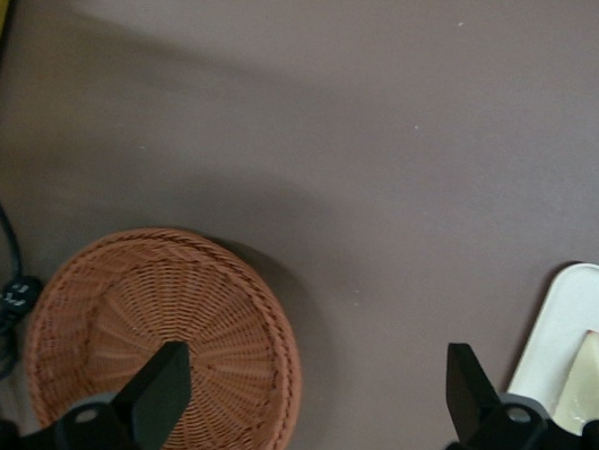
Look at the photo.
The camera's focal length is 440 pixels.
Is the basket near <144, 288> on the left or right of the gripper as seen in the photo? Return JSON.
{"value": "left"}
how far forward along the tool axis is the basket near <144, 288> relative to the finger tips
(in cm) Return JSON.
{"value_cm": 30.3}
